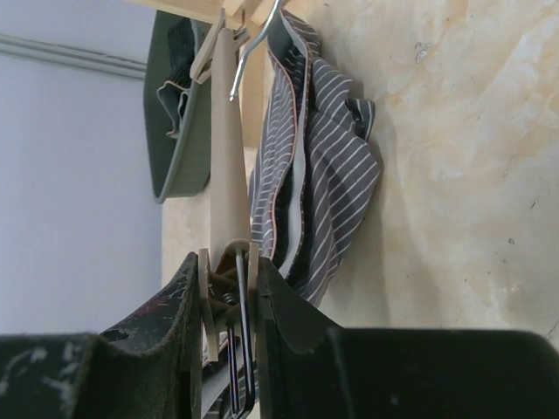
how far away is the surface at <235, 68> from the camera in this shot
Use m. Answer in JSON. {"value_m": 0.222}
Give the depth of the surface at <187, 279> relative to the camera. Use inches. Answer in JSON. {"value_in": 4.3}
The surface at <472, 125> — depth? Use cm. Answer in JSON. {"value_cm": 18.3}
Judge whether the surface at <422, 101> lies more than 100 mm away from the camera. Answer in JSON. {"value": true}
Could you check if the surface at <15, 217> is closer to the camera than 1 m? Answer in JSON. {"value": true}
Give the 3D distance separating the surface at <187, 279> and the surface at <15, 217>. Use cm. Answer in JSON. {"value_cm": 74.9}
